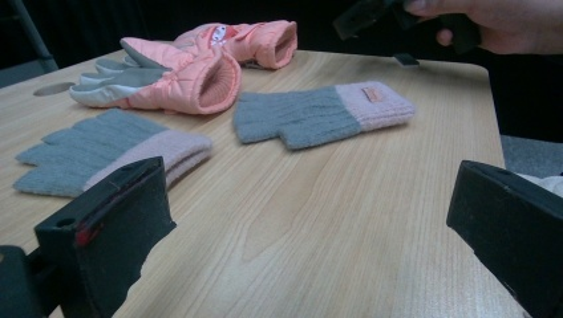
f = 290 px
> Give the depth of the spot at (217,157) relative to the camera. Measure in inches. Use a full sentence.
Along the camera's viewing axis, the spot at (217,157) is 9.2 inches out.
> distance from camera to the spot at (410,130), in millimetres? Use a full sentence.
Looking through the camera, the spot at (410,130) is about 250 millimetres away.
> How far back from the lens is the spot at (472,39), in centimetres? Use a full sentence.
The estimated depth of the spot at (472,39) from the camera is 29.6 centimetres.
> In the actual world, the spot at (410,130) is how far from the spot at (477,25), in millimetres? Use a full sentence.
The actual distance between the spot at (410,130) and the spot at (477,25) is close to 149 millimetres.
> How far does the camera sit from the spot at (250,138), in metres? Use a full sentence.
The camera sees the spot at (250,138) at a depth of 0.245 metres.
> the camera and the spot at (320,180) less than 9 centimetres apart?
no
